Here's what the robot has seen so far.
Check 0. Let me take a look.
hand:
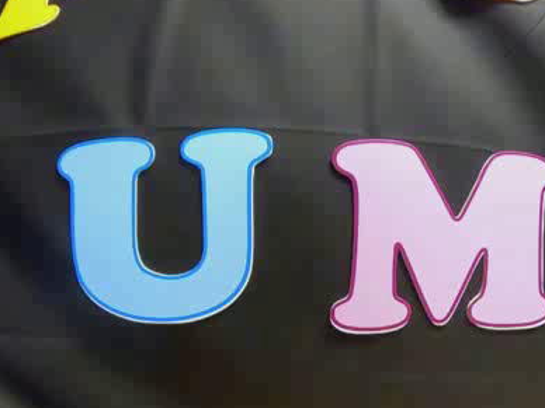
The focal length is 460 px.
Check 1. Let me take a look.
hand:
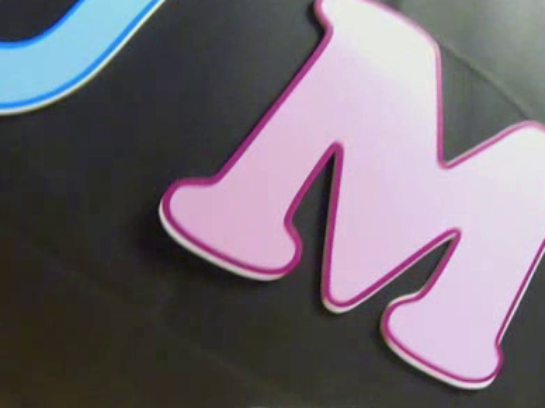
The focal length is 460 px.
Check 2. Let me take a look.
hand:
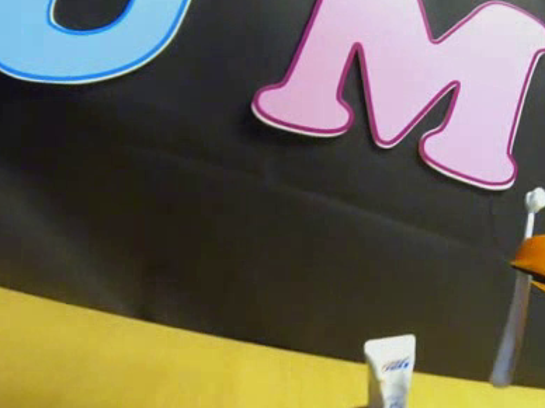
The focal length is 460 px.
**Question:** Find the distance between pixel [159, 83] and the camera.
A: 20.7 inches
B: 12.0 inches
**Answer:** A

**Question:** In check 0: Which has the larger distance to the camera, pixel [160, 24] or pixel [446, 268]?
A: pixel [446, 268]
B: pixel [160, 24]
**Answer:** B

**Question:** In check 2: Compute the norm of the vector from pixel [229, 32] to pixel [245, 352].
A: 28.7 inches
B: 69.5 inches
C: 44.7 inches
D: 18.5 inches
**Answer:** D

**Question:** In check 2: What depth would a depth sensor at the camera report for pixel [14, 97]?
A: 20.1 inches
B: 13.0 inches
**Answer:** A

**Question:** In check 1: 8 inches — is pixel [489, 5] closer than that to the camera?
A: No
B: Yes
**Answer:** A

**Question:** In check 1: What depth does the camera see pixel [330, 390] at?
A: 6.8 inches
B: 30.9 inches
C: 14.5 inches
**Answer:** C

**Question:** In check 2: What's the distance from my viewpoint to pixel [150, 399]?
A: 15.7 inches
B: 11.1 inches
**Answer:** A

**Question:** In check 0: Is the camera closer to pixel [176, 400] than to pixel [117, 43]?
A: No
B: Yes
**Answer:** B

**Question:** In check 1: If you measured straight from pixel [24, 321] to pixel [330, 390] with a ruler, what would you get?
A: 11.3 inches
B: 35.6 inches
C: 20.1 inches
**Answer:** A

